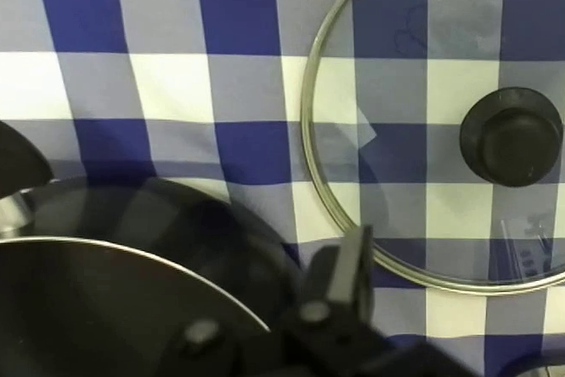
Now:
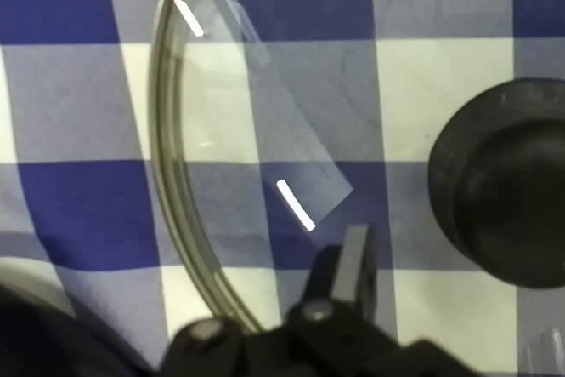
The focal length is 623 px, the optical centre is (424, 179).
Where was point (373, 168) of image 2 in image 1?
[419, 127]
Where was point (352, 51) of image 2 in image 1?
[414, 66]
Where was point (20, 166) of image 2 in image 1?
[215, 124]
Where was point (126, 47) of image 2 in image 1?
[284, 58]
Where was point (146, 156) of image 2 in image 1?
[290, 119]
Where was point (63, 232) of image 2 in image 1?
[235, 163]
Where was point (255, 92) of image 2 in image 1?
[357, 85]
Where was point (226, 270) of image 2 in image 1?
[330, 184]
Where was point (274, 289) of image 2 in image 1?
[358, 195]
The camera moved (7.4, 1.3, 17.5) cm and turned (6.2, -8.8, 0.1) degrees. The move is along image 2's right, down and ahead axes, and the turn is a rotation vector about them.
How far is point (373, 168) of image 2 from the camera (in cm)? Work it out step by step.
Match in image 1: (419, 127)
Lens distortion: small
Without the rotation = (419, 127) rotated by (-6.2, 8.8, -0.1) degrees = (515, 194)
Parallax in x = 515 - 373 = 142 px
Pixels from centre = 515 - 424 = 91 px
Depth = (focal length · move right - pixels from centre · move ahead) / parallax = (623 · 7.4 - 91 · 17.5) / 142 = (4610.2 - 1592.5) / 142 = 3017.7 / 142 = 21.3 cm
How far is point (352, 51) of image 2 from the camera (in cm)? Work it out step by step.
Match in image 1: (414, 66)
Lens distortion: small
Without the rotation = (414, 66) rotated by (-6.2, 8.8, -0.1) degrees = (510, 134)
Parallax in x = 510 - 352 = 158 px
Pixels from centre = 510 - 424 = 86 px
Depth = (focal length · move right - pixels from centre · move ahead) / parallax = (623 · 7.4 - 86 · 17.5) / 158 = (4610.2 - 1505) / 158 = 3105.2 / 158 = 19.7 cm
